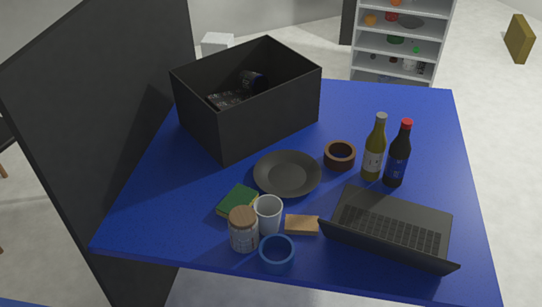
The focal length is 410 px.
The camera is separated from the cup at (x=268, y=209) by 112.1 centimetres.
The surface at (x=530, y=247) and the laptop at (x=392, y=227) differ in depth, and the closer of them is the laptop at (x=392, y=227).
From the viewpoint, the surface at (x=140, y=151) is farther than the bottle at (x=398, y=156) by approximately 19.4 centimetres.
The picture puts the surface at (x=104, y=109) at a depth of 110.5 centimetres.
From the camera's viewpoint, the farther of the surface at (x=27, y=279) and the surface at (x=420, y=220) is the surface at (x=27, y=279).
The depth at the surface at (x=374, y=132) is 115.0 centimetres.
